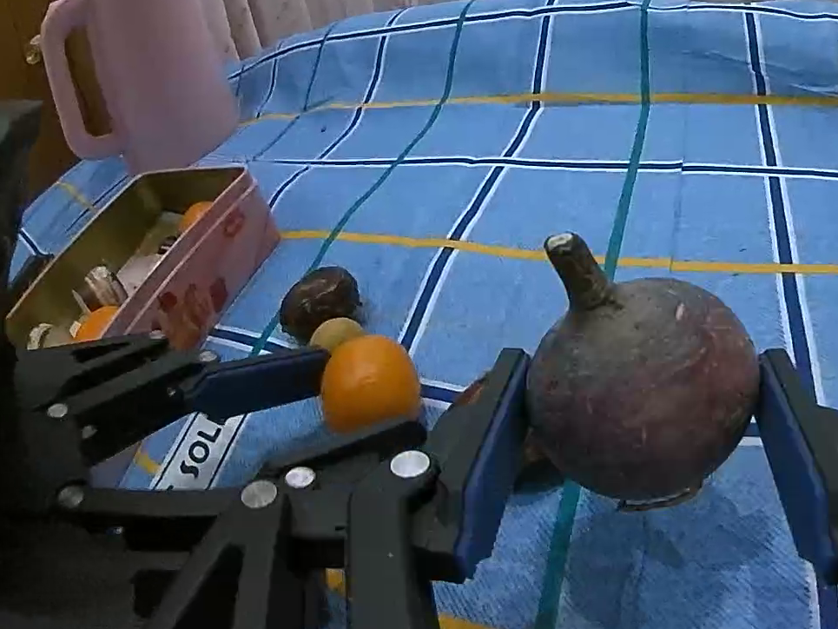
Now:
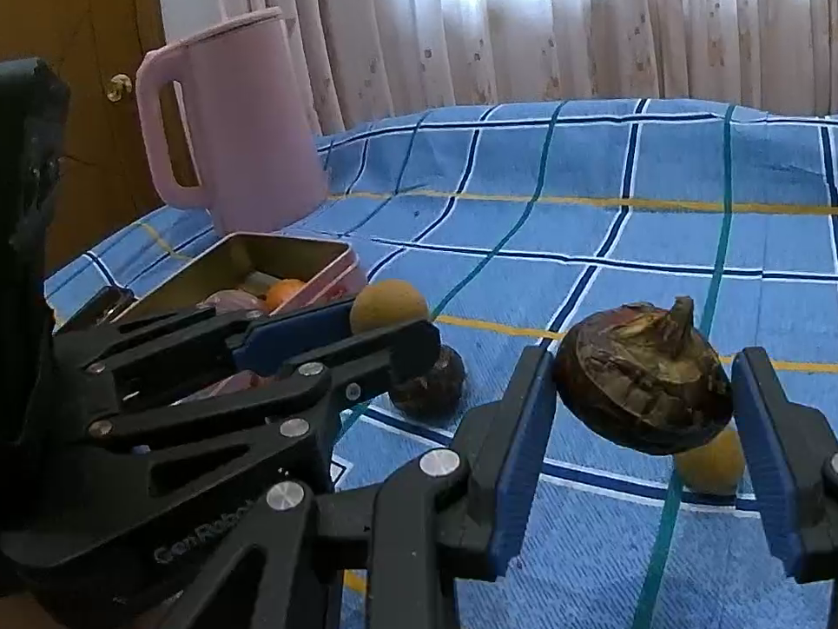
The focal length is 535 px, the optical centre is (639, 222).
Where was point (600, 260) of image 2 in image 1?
[508, 160]
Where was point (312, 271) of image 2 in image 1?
[210, 199]
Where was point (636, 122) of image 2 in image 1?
[548, 14]
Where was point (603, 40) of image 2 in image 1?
out of view
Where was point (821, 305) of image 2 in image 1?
[746, 200]
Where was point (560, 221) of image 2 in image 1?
[468, 123]
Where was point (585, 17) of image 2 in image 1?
out of view
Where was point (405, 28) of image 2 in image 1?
out of view
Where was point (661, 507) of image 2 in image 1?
hidden
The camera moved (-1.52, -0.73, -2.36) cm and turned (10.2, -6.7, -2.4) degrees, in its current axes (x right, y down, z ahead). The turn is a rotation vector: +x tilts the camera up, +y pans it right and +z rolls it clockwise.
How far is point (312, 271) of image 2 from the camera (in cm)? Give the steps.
In image 1: (210, 199)
Lens distortion: too large to triangulate
Depth by eye ≈ 31.1 cm
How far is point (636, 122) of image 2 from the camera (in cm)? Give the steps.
In image 1: (548, 14)
Lens distortion: too large to triangulate
Depth by eye ≈ 43.5 cm
